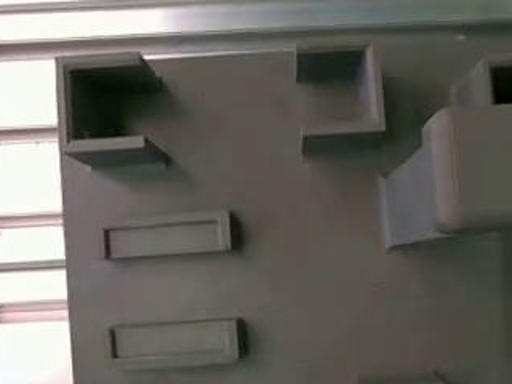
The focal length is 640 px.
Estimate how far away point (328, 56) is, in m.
0.251
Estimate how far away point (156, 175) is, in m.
0.280
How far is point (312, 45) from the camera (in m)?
0.245
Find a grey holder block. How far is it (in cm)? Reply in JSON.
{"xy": [338, 82], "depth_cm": 28.0}
